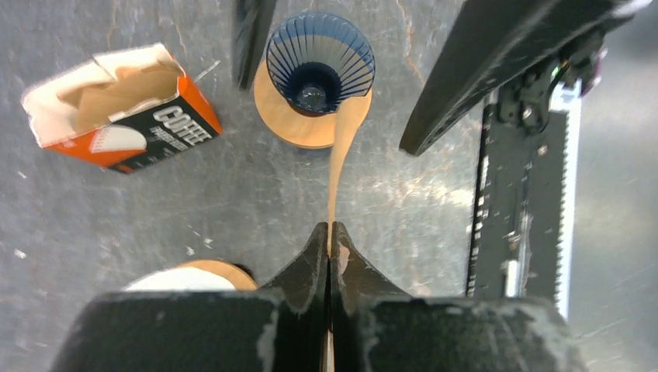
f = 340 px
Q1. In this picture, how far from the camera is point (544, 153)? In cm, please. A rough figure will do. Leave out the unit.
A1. 45

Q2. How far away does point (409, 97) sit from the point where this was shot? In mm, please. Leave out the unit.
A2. 459

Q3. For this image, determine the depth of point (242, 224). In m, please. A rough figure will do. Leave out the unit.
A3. 0.42

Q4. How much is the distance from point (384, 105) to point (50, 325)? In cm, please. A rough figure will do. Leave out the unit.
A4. 49

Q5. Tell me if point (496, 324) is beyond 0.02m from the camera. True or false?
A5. True

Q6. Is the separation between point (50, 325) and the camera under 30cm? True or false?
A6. False

